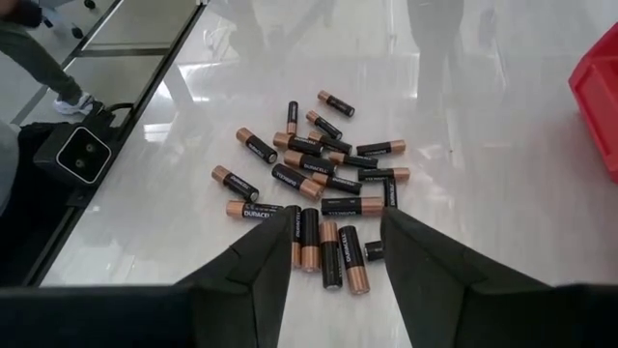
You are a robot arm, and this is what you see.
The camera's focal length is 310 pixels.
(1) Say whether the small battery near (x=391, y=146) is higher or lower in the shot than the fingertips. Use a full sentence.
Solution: In the shot, the small battery near (x=391, y=146) appears higher than the fingertips.
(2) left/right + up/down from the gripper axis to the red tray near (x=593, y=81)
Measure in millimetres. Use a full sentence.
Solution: In the gripper's frame, pointing the fingers straight at the red tray near (x=593, y=81) calls for a shift of 211 millimetres to the right and 36 millimetres up.
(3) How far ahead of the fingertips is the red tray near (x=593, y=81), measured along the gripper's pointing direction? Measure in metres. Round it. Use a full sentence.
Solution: Along the tool axis, the red tray near (x=593, y=81) sits beyond the tool tip by 0.15 metres.
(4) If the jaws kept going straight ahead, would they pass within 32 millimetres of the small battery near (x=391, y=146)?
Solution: no
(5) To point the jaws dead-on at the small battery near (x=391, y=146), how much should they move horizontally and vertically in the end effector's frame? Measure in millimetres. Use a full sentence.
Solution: To line the gripper up with the small battery near (x=391, y=146) in its own frame, it should move 64 millimetres to the right and 21 millimetres down.
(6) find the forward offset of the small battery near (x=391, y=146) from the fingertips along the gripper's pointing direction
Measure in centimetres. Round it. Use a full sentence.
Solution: Along the tool axis, the small battery near (x=391, y=146) sits beyond the tool tip by 17 centimetres.
